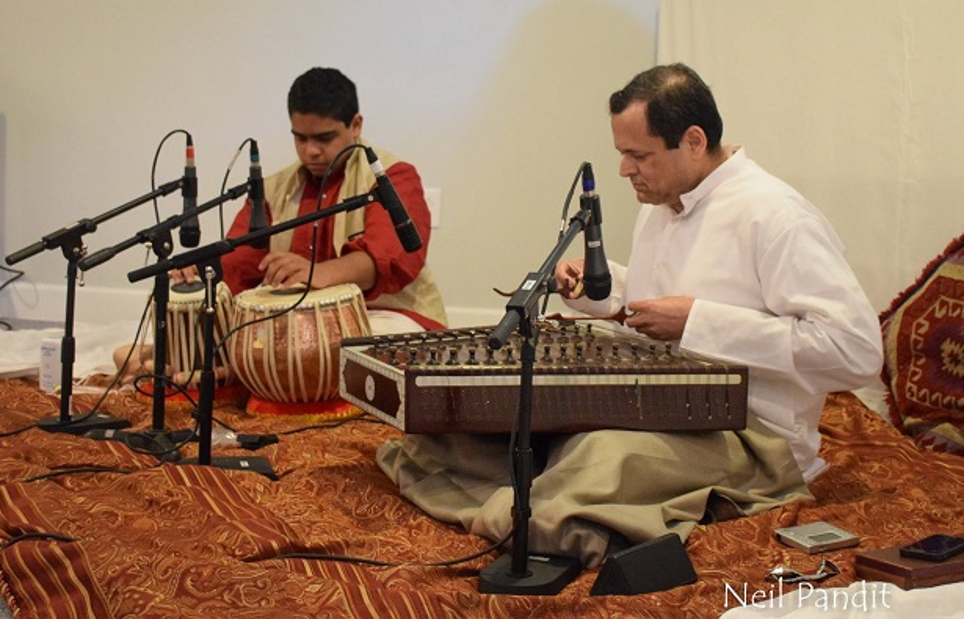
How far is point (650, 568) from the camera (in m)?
2.338
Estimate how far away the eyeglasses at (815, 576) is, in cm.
244.3
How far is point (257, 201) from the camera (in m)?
3.006
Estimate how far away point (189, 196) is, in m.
3.121
